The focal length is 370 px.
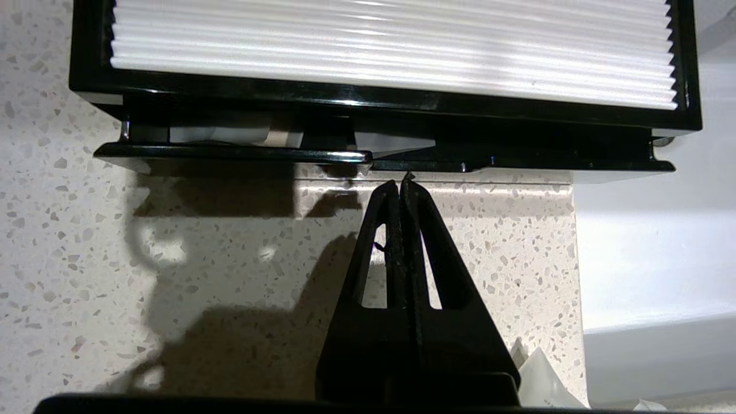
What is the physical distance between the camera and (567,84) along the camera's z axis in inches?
5.20

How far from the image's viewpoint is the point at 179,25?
4.34 inches

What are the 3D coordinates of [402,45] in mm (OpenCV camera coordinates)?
(11, -54, 122)

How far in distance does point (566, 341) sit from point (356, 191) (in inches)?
5.42

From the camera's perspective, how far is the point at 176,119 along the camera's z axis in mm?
128

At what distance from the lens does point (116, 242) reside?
16.1 cm

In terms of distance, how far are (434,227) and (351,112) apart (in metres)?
0.046

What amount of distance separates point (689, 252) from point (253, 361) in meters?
0.439

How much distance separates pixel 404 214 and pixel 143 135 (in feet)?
0.292

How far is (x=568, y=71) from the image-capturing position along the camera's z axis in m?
0.132

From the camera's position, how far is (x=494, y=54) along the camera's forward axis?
12.8 cm

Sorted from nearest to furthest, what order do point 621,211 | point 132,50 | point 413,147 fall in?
point 132,50 < point 413,147 < point 621,211

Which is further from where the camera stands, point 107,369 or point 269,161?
point 107,369

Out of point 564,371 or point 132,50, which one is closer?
point 132,50

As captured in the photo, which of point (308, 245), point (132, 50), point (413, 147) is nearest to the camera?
point (132, 50)

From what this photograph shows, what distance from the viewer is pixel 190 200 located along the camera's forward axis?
16.8 centimetres

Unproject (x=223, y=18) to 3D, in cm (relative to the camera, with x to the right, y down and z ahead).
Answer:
(-4.4, -5.8, 11.3)

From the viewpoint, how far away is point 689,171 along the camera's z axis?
0.400 meters

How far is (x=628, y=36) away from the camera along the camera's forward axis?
0.452 feet

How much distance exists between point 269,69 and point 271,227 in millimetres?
80

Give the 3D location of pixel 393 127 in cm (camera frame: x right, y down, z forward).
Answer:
(0.9, -3.1, 13.8)

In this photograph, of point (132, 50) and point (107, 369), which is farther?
point (107, 369)

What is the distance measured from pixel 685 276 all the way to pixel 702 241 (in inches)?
1.81
